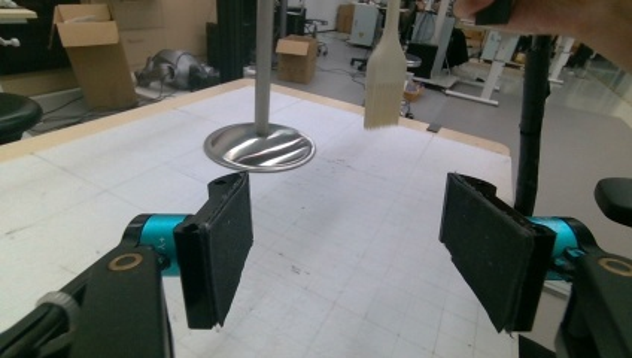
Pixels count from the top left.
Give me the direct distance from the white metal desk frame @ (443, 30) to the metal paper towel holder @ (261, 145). ~3424 millimeters.
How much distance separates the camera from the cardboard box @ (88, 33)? ~1758 millimeters.
